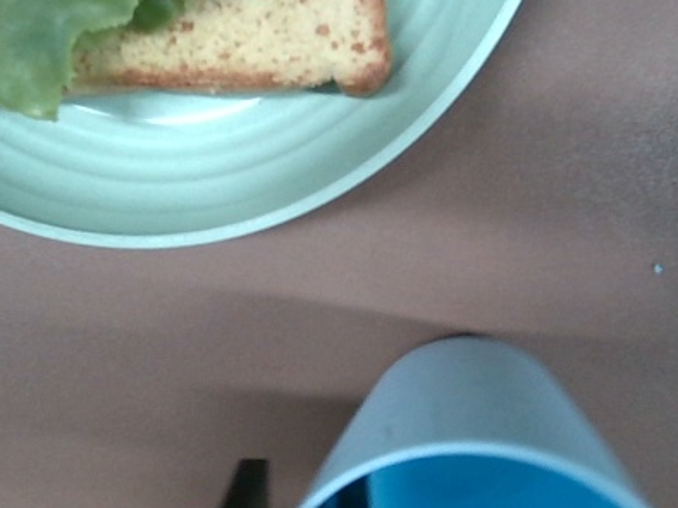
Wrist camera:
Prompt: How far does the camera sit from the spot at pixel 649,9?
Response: roughly 17.1 cm

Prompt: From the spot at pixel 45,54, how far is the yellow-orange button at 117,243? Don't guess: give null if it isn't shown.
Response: null

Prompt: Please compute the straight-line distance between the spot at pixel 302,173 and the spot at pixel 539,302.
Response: roughly 7.7 cm

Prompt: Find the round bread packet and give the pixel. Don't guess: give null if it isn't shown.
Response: null

